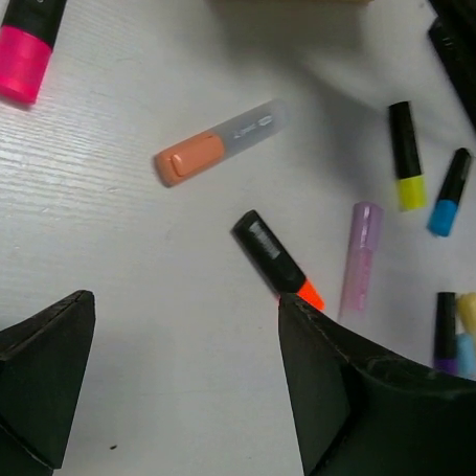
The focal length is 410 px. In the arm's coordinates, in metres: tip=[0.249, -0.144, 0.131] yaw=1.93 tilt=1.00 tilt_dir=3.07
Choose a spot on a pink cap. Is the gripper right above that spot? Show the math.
Pink cap: at (20, 62)
Going straight down, the gripper lands at: (83, 279)
Error right in the picture ≈ -0.040 m
Error up in the picture ≈ 0.119 m
Picture right, in the arm's axes = (cos(yaw), sin(yaw)) = (cos(1.93), sin(1.93)) = (-0.352, 0.936)
Picture up, in the arm's axes = (-sin(yaw), cos(yaw)) = (-0.936, -0.352)
Move = error right × picture right + error up × picture up = -0.040 × (-0.352, 0.936) + 0.119 × (-0.936, -0.352) = (-0.097, -0.079) m
Target = tip + move = (0.249, -0.144) + (-0.097, -0.079) = (0.152, -0.223) m
Length of the move = √((-0.097)² + (-0.079)²) = 0.125 m
Lined up (within 0.02 m)? 0.125 ≥ 0.02, so no
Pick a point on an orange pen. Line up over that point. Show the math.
Orange pen: at (182, 161)
Going straight down, the gripper lands at: (83, 279)
Error right in the picture ≈ 0.059 m
Error up in the picture ≈ 0.076 m
Picture right, in the arm's axes = (cos(yaw), sin(yaw)) = (cos(1.93), sin(1.93)) = (-0.352, 0.936)
Picture up, in the arm's axes = (-sin(yaw), cos(yaw)) = (-0.936, -0.352)
Move = error right × picture right + error up × picture up = 0.059 × (-0.352, 0.936) + 0.076 × (-0.936, -0.352) = (-0.092, 0.028) m
Target = tip + move = (0.249, -0.144) + (-0.092, 0.028) = (0.157, -0.116) m
Length of the move = √((-0.092)² + 0.028²) = 0.096 m
Lined up already (within 0.02 m)? 0.096 ≥ 0.02, so no
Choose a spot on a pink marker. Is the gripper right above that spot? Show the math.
Pink marker: at (368, 214)
Going straight down, the gripper lands at: (83, 279)
Error right in the picture ≈ 0.252 m
Error up in the picture ≈ 0.049 m
Picture right, in the arm's axes = (cos(yaw), sin(yaw)) = (cos(1.93), sin(1.93)) = (-0.352, 0.936)
Picture up, in the arm's axes = (-sin(yaw), cos(yaw)) = (-0.936, -0.352)
Move = error right × picture right + error up × picture up = 0.252 × (-0.352, 0.936) + 0.049 × (-0.936, -0.352) = (-0.135, 0.219) m
Target = tip + move = (0.249, -0.144) + (-0.135, 0.219) = (0.114, 0.075) m
Length of the move = √((-0.135)² + 0.219²) = 0.257 m
Lined up (within 0.02 m)? 0.257 ≥ 0.02, so no
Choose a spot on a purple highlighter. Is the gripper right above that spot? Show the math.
Purple highlighter: at (445, 361)
Going straight down, the gripper lands at: (83, 279)
Error right in the picture ≈ 0.395 m
Error up in the picture ≈ -0.107 m
Picture right, in the arm's axes = (cos(yaw), sin(yaw)) = (cos(1.93), sin(1.93)) = (-0.352, 0.936)
Picture up, in the arm's axes = (-sin(yaw), cos(yaw)) = (-0.936, -0.352)
Move = error right × picture right + error up × picture up = 0.395 × (-0.352, 0.936) + (-0.107) × (-0.936, -0.352) = (-0.039, 0.407) m
Target = tip + move = (0.249, -0.144) + (-0.039, 0.407) = (0.210, 0.263) m
Length of the move = √((-0.039)² + 0.407²) = 0.409 m
Lined up (within 0.02 m)? 0.409 ≥ 0.02, so no
